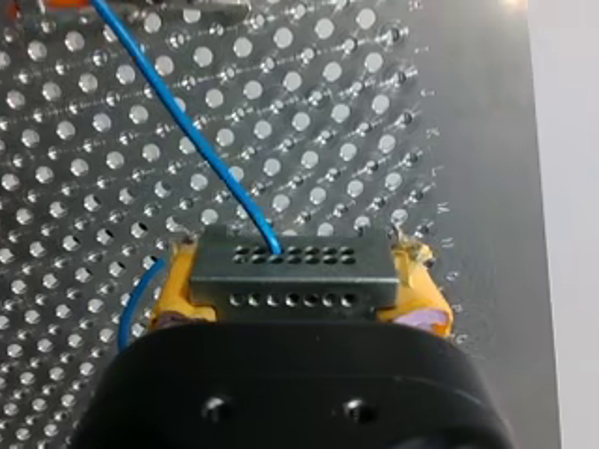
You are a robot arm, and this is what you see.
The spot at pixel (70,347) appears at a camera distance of 366 mm.
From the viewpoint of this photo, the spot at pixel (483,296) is 343 mm away.
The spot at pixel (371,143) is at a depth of 317 mm.
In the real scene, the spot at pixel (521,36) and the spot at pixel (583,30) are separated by 41 mm, point to point.
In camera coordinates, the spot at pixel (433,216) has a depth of 328 mm.
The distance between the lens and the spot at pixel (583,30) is 311 mm.
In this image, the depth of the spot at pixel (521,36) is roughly 298 mm.
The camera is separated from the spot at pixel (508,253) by 334 mm.
